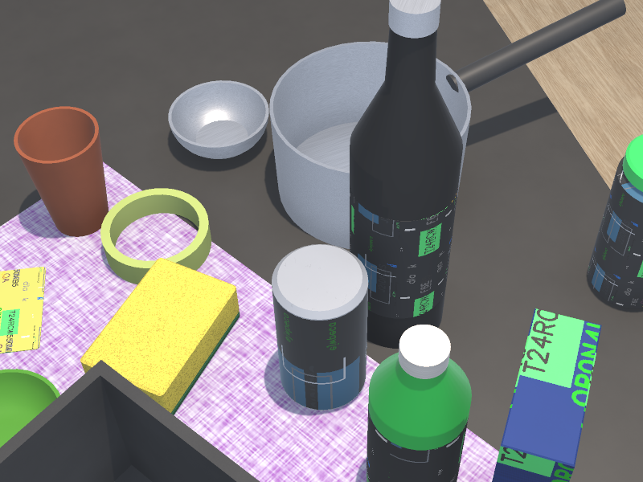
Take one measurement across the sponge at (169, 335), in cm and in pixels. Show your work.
Real size ≈ 8.0 cm
Edge pixels: (123, 304), (208, 361)
Size in the image = √((208 - 123)² + (361 - 304)²) = 102 px
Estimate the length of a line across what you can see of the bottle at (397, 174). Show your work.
Real size ≈ 7.3 cm
Edge pixels: (350, 174), (459, 174)
Size in the image = 459 - 350 = 109 px
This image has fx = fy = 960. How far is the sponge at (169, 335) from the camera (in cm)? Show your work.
Depth = focal length · real size / size in the image = 960 · 8.0 / 102 = 75.3 cm
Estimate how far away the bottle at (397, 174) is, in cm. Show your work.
Depth = focal length · real size / size in the image = 960 · 7.3 / 109 = 64.3 cm
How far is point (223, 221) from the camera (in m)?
0.857
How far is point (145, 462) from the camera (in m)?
0.666
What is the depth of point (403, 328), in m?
0.743
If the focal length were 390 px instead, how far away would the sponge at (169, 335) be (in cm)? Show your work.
Depth = focal length · real size / size in the image = 390 · 8.0 / 102 = 30.6 cm
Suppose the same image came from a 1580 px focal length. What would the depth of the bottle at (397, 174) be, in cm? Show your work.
Depth = focal length · real size / size in the image = 1580 · 7.3 / 109 = 105.8 cm
